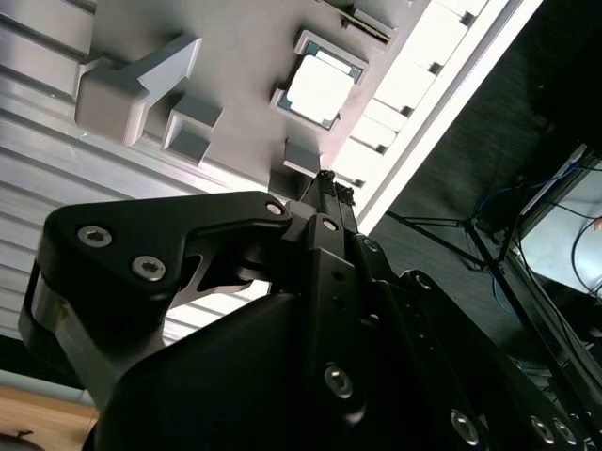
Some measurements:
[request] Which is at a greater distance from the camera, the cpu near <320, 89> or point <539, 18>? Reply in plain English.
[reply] Depth comparison of the cpu near <320, 89> and point <539, 18>: the farther is point <539, 18>.
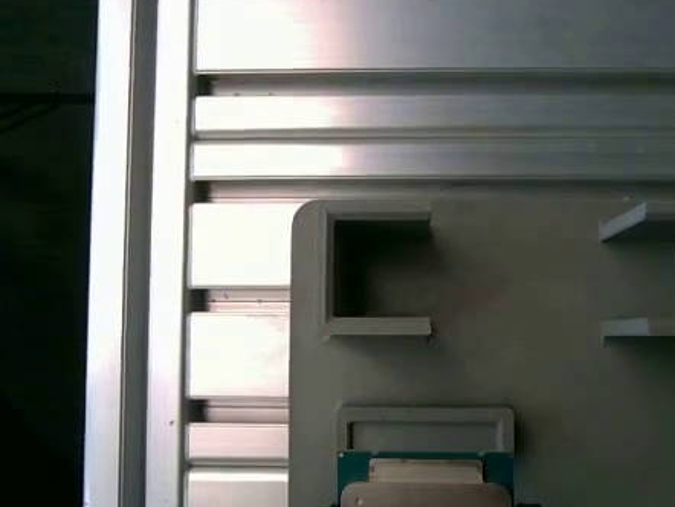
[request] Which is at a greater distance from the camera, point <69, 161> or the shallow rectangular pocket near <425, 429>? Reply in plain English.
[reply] Depth comparison of point <69, 161> and the shallow rectangular pocket near <425, 429>: the farther is point <69, 161>.
